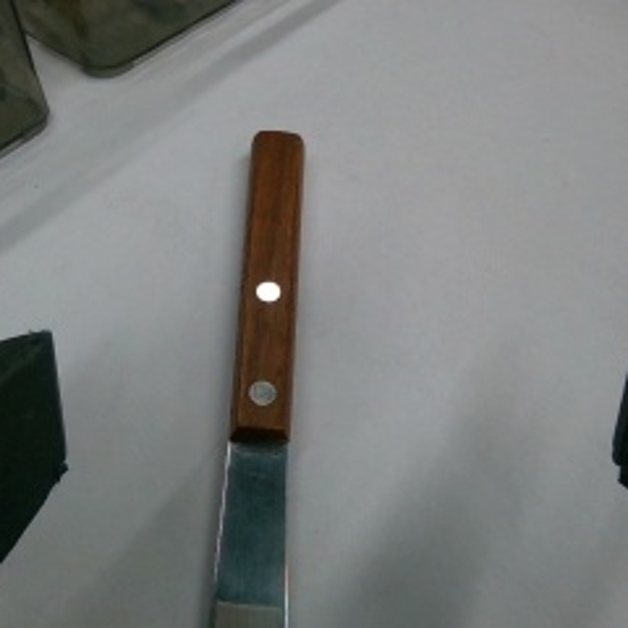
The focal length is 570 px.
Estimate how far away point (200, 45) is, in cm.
21.8
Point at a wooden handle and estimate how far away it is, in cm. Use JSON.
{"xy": [262, 362], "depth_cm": 13.0}
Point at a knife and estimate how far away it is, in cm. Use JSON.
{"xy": [252, 566], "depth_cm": 11.1}
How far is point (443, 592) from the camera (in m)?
0.115
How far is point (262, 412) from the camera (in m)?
0.124
